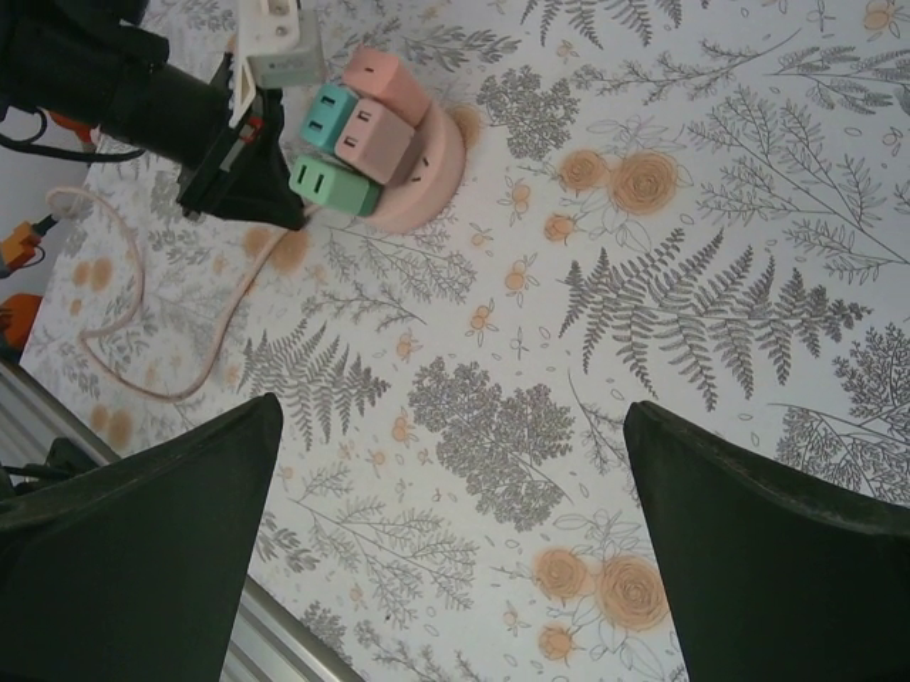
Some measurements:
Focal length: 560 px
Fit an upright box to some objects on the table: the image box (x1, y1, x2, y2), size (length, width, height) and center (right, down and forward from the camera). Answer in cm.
- pink power strip: [364, 101, 466, 234]; [9.0, 3.5, 3.5]; [-1.9, -11.1, 39.4] cm

